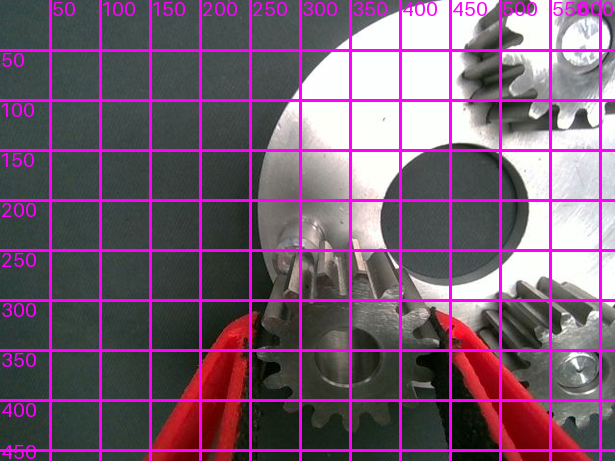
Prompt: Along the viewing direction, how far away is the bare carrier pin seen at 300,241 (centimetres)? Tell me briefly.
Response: It's 11.0 cm away.

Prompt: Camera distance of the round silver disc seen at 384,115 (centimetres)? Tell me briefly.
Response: It's about 12.0 cm away.

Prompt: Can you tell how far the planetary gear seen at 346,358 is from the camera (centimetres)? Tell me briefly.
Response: Close to 8.8 cm.

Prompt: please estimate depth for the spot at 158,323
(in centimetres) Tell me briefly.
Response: Looks like 15.2 cm.

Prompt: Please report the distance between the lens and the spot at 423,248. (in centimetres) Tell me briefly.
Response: Maybe 13.6 cm.

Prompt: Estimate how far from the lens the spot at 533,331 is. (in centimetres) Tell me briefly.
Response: 11.5 cm.

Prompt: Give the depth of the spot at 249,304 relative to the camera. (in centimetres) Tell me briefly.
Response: Maybe 14.7 cm.

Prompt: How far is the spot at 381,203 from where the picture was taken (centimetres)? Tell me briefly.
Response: 12.7 cm.

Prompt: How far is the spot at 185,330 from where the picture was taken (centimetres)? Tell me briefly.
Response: Approximately 15.2 cm.

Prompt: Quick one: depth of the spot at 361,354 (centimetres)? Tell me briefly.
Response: I'd estimate 8.7 cm.

